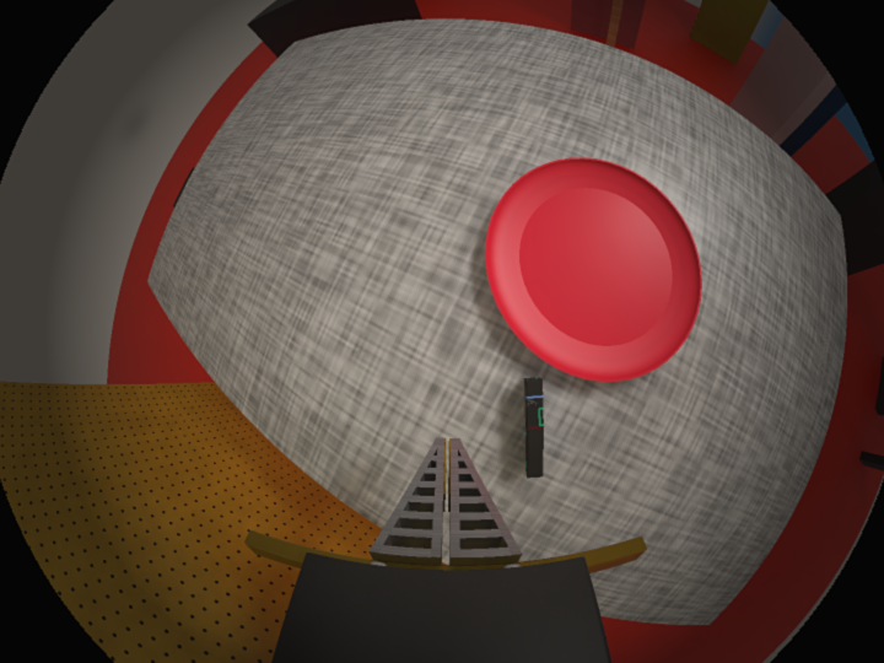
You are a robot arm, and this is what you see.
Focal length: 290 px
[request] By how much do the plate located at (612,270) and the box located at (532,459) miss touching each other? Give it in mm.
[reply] 10
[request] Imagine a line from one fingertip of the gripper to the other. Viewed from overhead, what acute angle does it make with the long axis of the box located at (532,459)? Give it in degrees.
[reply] 86
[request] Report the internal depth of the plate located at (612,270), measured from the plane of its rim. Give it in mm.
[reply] 10
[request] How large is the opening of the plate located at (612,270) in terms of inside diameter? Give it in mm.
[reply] 164
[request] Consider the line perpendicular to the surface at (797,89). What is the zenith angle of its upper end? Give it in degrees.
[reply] 90
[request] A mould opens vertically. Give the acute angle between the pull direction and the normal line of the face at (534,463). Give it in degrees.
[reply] 1
